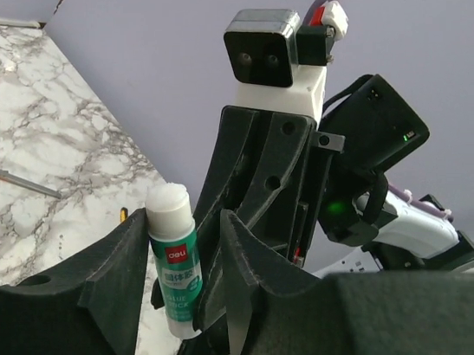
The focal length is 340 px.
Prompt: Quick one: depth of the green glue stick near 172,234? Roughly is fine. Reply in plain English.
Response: The depth of the green glue stick near 172,234 is 13 centimetres.

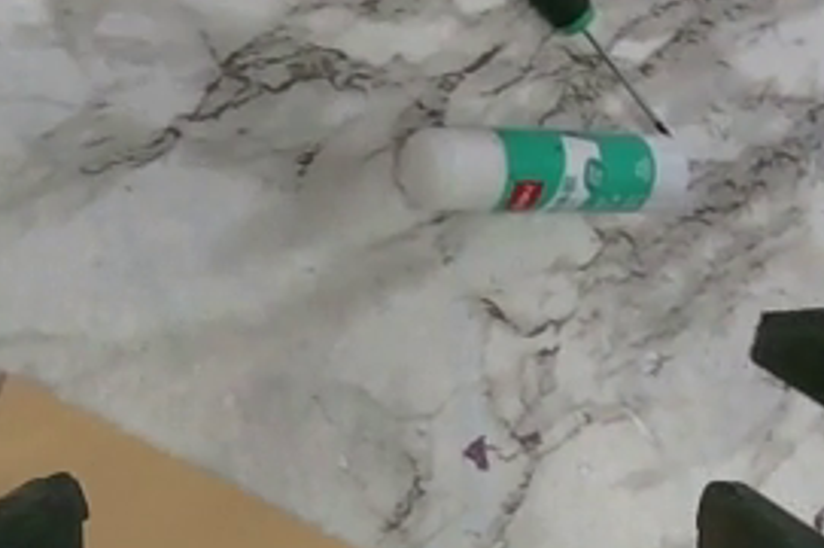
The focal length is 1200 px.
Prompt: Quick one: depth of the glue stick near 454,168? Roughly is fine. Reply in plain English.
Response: The depth of the glue stick near 454,168 is 25 centimetres.

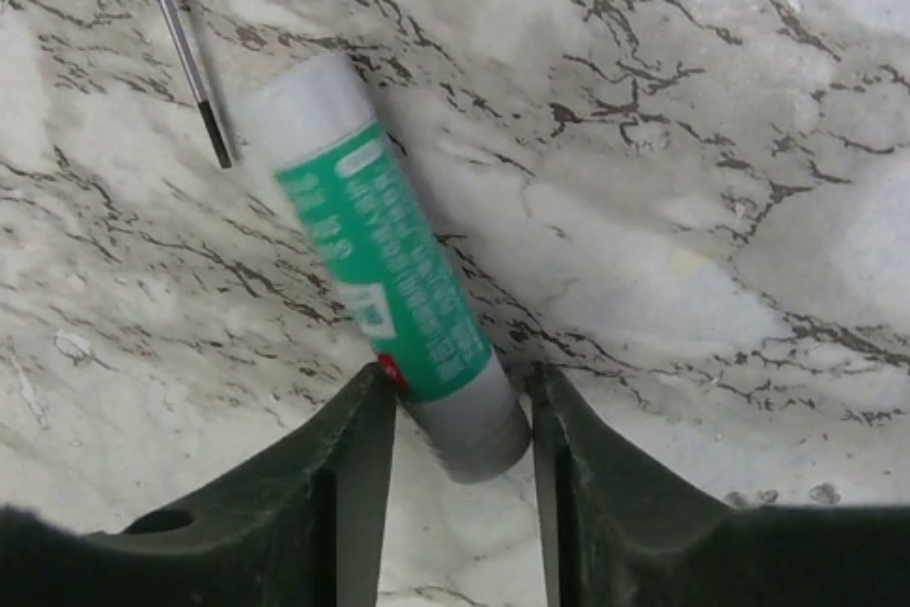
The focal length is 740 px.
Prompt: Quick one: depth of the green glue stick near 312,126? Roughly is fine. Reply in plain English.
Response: The depth of the green glue stick near 312,126 is 11 centimetres.

